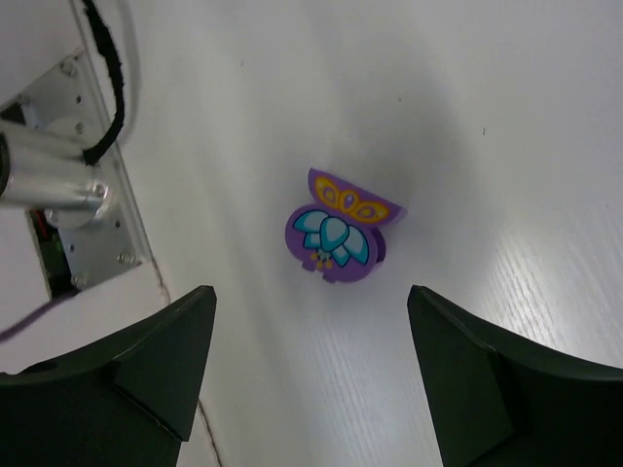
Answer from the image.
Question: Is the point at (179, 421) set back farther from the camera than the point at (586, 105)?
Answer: no

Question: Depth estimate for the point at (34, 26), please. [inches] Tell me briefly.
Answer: Depth: 14.0 inches.

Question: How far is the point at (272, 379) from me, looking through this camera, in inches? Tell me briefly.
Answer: It's roughly 11.5 inches from the lens.

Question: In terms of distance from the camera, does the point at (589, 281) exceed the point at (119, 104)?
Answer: no

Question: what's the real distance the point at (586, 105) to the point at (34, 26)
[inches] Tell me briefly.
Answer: Close to 18.0 inches.

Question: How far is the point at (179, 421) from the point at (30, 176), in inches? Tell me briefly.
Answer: The distance is about 10.2 inches.

